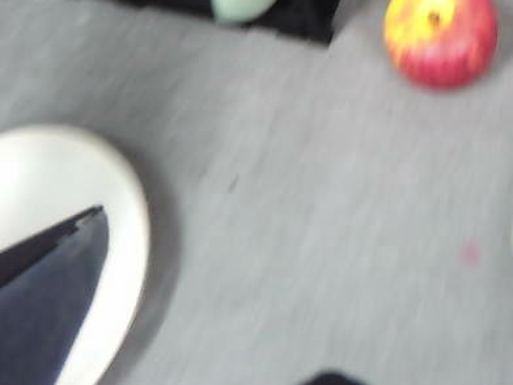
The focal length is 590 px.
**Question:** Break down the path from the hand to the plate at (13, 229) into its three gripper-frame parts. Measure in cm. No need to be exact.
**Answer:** left by 22; down by 16; forward by 24

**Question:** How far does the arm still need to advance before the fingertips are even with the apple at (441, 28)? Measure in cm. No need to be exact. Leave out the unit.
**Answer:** 23

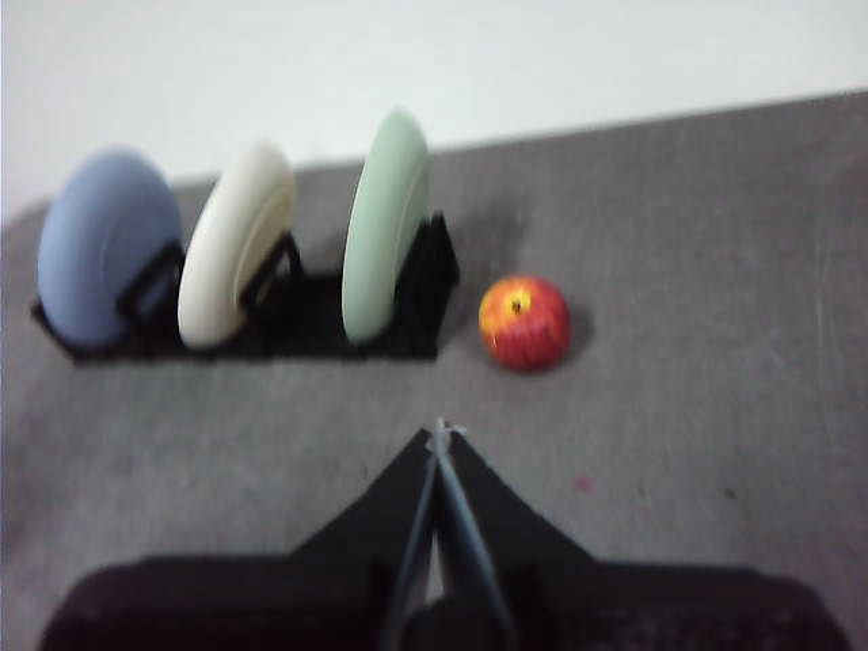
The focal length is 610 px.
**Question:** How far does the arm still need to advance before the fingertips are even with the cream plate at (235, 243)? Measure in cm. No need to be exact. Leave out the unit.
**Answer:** 36

